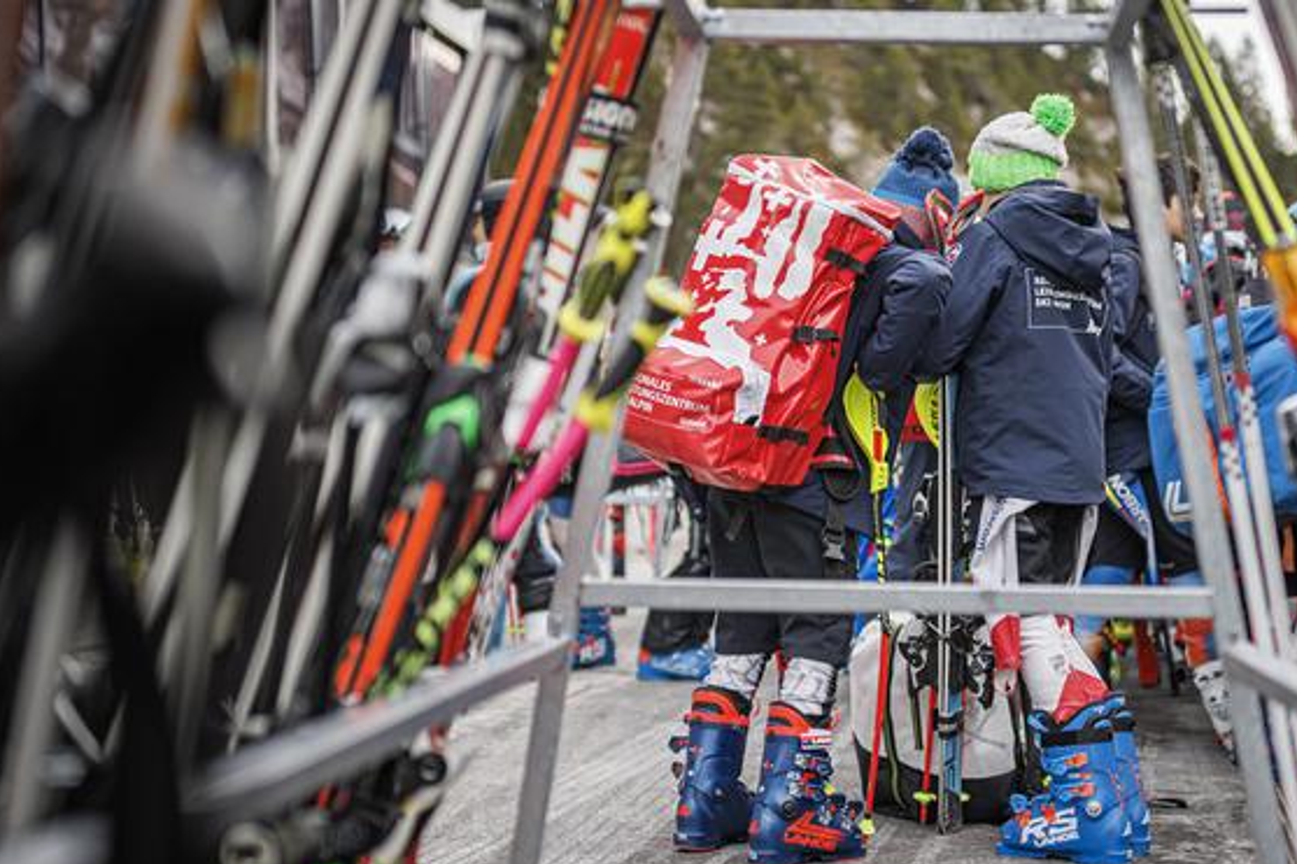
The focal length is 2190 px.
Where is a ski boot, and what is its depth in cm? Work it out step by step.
Location: (1128, 769)
Edges: (1111, 695), (1146, 855)
Size in the image = √((1146 - 1111)² + (855 - 695)²) = 164 px
Real size ≈ 37.4 cm
Depth = focal length × real size / size in the image = 2190 × 37.4 / 164 = 499.4 cm
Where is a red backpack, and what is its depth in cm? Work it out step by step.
Location: (760, 327)
Edges: (699, 480), (820, 166)
Size in the image = √((820 - 699)² + (480 - 166)²) = 337 px
Real size ≈ 74.4 cm
Depth = focal length × real size / size in the image = 2190 × 74.4 / 337 = 483.5 cm
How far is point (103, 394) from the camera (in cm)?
202.9
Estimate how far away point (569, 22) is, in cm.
306.0
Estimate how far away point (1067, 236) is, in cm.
515.7
